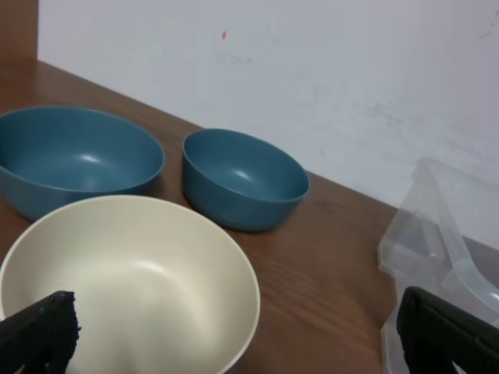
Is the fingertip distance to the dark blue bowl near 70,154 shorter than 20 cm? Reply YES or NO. NO
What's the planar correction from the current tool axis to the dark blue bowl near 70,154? 19.6 cm left / 7.1 cm down
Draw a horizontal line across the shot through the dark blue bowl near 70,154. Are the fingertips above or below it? below
